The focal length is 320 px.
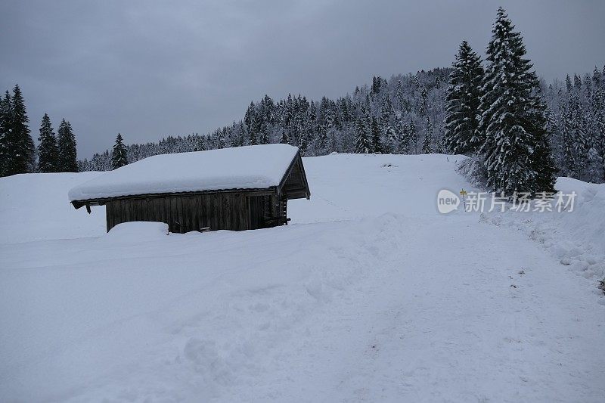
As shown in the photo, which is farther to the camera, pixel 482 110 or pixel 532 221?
pixel 482 110

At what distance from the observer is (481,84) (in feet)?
108

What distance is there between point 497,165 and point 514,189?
7.05 feet

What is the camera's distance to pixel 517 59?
25203 mm

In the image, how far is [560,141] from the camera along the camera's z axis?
64562 mm

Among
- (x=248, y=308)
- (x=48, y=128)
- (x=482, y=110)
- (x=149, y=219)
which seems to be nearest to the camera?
(x=248, y=308)

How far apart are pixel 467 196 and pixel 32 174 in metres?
48.0

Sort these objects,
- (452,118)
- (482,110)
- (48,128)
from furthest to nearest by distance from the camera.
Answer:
(48,128) > (452,118) > (482,110)

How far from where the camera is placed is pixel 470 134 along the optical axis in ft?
114

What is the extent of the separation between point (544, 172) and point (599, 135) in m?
53.8

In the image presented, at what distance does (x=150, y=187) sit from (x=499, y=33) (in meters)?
28.3

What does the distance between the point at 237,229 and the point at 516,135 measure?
73.0 ft

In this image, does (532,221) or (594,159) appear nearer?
(532,221)

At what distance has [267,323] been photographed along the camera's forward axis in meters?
4.80

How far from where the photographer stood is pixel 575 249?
817 cm

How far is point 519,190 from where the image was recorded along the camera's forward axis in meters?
24.1

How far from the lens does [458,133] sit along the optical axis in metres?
35.2

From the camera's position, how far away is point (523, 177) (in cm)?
2361

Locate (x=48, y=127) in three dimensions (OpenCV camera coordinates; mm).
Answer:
(-40892, -11945, 51281)

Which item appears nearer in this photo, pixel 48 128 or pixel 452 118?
pixel 452 118

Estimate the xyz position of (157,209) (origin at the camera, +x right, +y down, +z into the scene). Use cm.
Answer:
(-602, 35, 1322)

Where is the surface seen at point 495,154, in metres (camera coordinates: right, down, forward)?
(15.51, -3.76, 25.55)

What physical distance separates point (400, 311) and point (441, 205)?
2734cm
